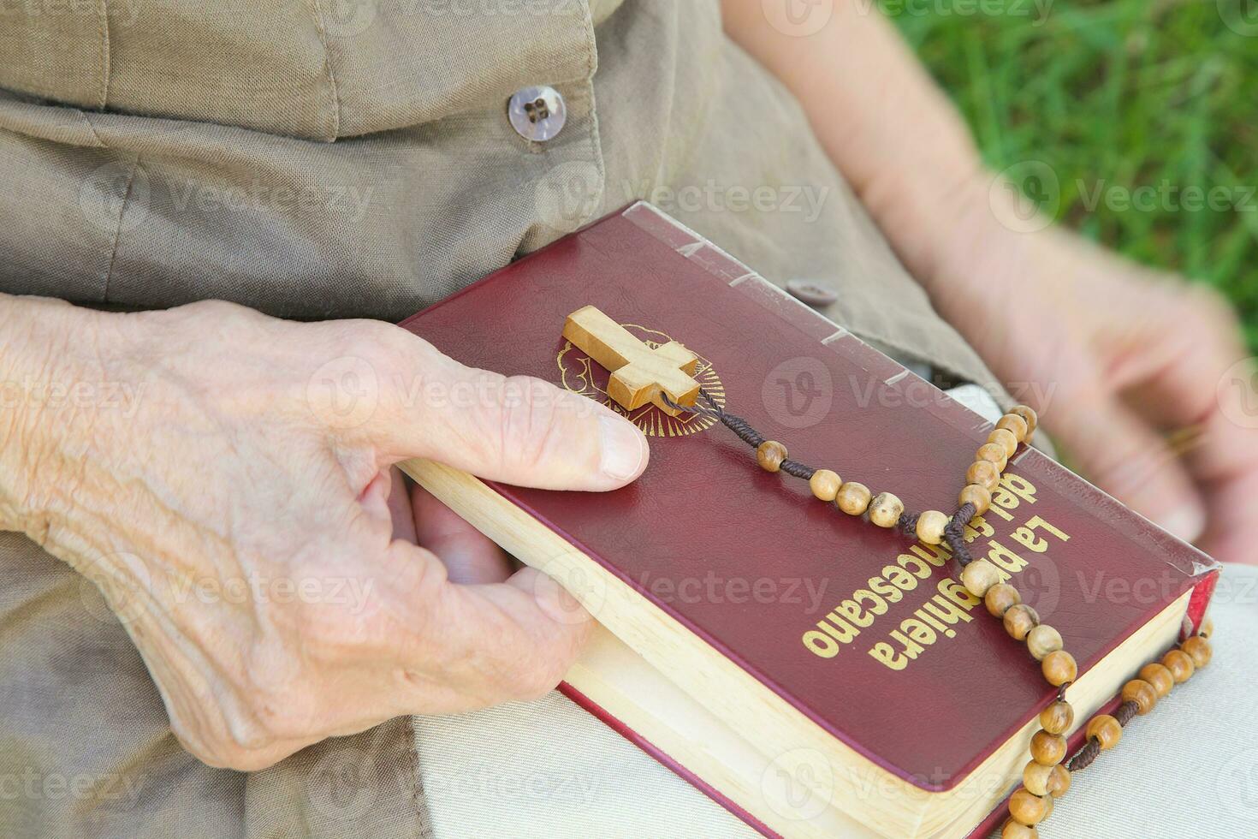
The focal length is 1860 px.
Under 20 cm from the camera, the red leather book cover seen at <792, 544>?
No
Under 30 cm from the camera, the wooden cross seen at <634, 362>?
No
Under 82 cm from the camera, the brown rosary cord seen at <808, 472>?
Yes
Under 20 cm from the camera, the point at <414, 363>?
No
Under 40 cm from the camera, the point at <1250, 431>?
No
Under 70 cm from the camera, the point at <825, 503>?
Yes
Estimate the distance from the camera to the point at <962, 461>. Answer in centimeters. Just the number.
42.3
